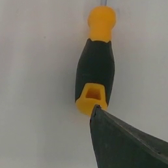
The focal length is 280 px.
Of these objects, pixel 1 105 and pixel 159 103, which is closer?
pixel 1 105

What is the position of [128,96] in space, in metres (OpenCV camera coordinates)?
(0.038, 0.011, 0.271)

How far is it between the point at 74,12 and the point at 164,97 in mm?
122

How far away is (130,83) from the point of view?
0.906 ft

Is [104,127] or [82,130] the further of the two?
[82,130]

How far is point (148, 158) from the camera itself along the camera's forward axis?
94mm

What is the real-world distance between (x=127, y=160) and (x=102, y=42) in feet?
0.531

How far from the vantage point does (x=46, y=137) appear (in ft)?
0.793

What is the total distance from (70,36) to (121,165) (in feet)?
0.638

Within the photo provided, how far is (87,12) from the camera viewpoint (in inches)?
12.00

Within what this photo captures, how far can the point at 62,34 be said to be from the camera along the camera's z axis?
28.9 centimetres

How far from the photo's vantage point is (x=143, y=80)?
27.9 centimetres

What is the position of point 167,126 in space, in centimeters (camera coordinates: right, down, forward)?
(6.8, 3.6, 26.4)

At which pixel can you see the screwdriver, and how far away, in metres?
(95, 72), 0.239 metres

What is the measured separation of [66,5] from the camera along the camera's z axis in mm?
306

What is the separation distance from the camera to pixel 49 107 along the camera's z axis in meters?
0.254

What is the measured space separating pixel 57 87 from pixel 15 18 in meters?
0.091

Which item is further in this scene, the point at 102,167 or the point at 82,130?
the point at 82,130
